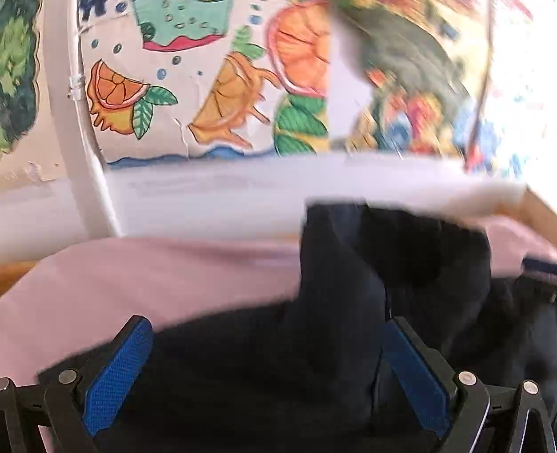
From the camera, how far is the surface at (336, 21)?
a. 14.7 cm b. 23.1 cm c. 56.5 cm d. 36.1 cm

b. 23.1 cm

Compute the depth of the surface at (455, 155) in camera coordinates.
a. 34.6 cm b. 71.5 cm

a. 34.6 cm

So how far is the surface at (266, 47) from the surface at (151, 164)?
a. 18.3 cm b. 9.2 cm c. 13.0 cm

a. 18.3 cm

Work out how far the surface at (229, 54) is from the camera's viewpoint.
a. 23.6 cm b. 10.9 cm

a. 23.6 cm

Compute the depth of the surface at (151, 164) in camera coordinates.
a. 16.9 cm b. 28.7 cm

b. 28.7 cm

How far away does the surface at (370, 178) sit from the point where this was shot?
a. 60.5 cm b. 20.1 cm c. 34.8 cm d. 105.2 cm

c. 34.8 cm

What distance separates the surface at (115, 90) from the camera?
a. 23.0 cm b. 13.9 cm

a. 23.0 cm

